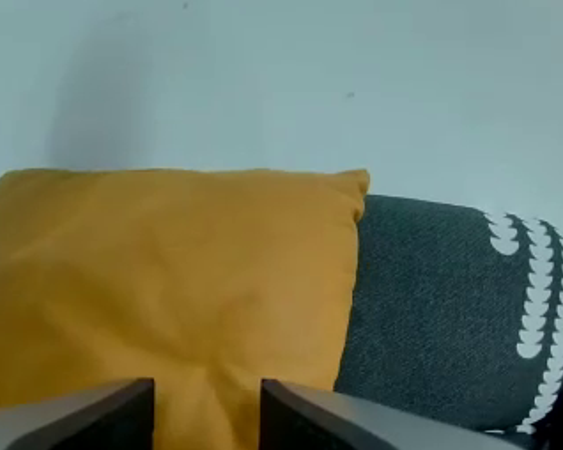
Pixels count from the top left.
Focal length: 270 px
How far is pixel (298, 80) from where the picture was taken?
(1) 54 cm
(2) 33 cm
2
Less than 20 cm from the camera: is that where pixel (169, 100) is?
(1) Yes
(2) No
2
What's the range from the camera to pixel (177, 119)?
(1) 22 cm
(2) 35 cm
2
How far is pixel (154, 144) from where the picture was taken?
(1) 13 cm
(2) 22 cm
(3) 60 cm
(4) 36 cm
4
What's the depth of pixel (112, 105) in this frame?
(1) 35 cm
(2) 24 cm
1
